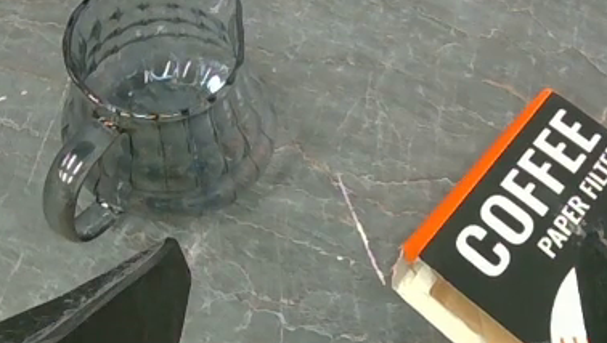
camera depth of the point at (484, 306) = 31.0 cm
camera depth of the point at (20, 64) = 41.0 cm
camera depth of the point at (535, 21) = 45.3 cm
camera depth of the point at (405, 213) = 39.0 cm
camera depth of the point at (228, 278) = 36.9 cm
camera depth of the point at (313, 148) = 40.2 cm
